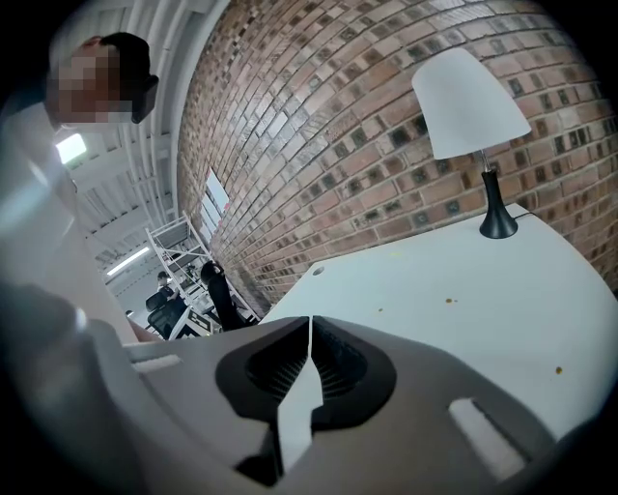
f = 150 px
Depth to the point at [237, 246], please.
121.3 cm.
Range to the point at [232, 187]?
82.8 cm.
Any idea how far the point at [441, 207] is from the point at [426, 275]?
23.1 cm.
Estimate how far from the lens the point at [287, 307] is.
47.5 cm.
distance from camera to the point at [426, 275]?
25.6 cm.
What is the Euclidean distance between the point at [385, 293] and the point at [287, 307]?
32.4 cm.
Let me know the depth of the point at [385, 293].
28.9 cm.
How far from the camera would you say the point at [441, 207] is?
32.8 cm.
